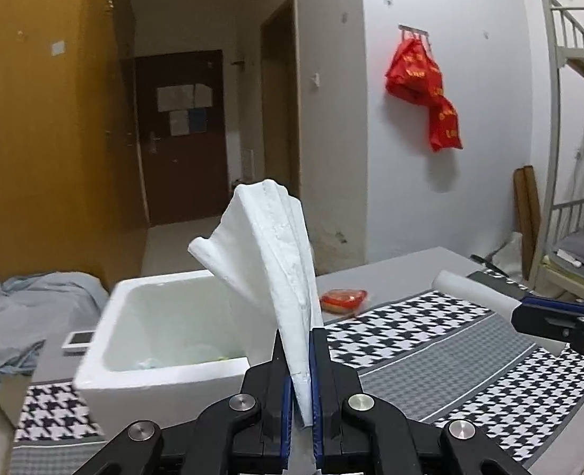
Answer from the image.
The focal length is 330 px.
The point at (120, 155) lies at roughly 215 centimeters from the camera.
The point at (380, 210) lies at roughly 161 centimeters from the camera.
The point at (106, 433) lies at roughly 18 centimeters from the camera.
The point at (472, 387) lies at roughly 35 centimeters from the camera.
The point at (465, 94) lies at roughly 160 centimeters from the camera.
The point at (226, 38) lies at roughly 336 centimeters from the camera.
